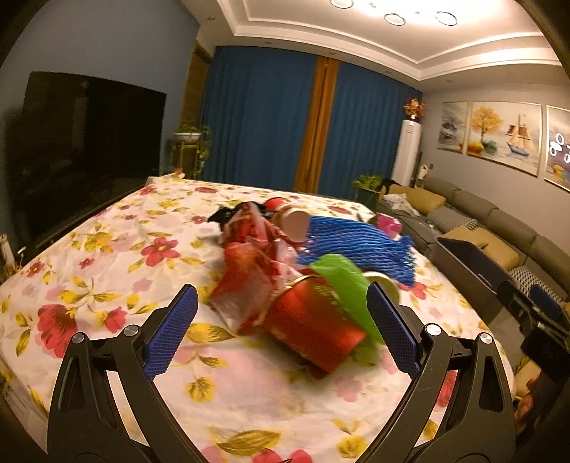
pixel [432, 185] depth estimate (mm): 2577
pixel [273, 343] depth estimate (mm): 200
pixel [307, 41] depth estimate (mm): 2267
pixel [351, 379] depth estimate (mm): 165
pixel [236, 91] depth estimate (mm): 2891
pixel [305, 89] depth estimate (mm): 2916
